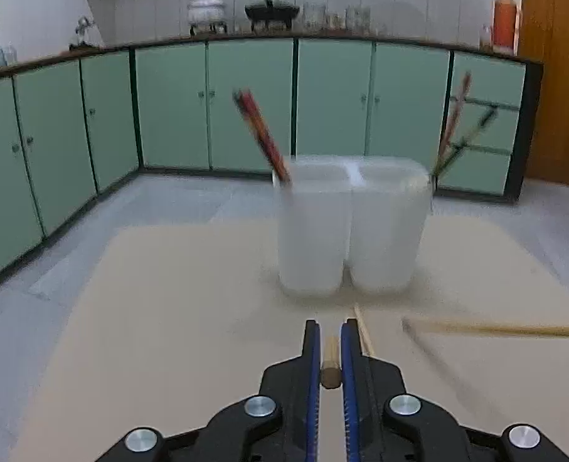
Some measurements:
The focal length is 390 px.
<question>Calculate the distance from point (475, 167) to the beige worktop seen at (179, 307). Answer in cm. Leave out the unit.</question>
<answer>173.7</answer>
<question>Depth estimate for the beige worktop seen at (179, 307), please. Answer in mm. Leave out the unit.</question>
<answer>369</answer>
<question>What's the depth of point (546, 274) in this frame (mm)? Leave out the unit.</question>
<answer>396</answer>
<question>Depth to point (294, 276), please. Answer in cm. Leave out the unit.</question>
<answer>38.0</answer>
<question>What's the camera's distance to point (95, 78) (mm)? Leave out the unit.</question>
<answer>1616</answer>
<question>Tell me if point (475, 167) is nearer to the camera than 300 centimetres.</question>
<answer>yes</answer>
